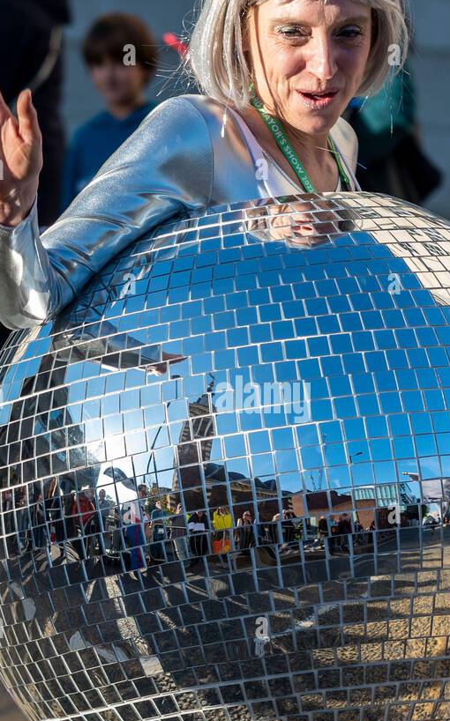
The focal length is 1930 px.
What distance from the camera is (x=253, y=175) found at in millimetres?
2810

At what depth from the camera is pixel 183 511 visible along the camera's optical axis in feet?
8.01

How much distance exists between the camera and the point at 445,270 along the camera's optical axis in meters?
2.60

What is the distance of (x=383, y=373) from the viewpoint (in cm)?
245

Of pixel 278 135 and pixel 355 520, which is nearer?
pixel 355 520

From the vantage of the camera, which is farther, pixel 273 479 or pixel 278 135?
pixel 278 135

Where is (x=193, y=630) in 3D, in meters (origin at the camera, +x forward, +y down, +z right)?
(2.47, 0.35, -0.04)

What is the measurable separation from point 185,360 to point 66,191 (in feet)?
14.7

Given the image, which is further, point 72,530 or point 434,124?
point 434,124

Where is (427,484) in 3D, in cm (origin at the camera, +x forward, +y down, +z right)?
(243, 16, 26)

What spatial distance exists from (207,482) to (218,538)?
0.24 ft

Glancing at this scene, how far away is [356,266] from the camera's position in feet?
8.37

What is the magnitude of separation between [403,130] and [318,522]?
394 cm

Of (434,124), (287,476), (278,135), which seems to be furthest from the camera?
(434,124)

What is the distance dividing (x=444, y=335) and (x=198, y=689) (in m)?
0.56

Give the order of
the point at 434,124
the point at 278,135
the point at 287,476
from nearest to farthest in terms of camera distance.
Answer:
the point at 287,476, the point at 278,135, the point at 434,124

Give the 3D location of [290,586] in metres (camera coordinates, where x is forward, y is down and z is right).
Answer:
(2.43, 0.29, 0.08)

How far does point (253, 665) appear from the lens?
2.47 meters

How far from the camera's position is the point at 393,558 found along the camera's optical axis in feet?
7.98

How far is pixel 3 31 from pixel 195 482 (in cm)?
400

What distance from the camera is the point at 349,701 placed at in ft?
8.19

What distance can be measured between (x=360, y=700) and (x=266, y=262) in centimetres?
59

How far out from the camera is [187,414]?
2.44m
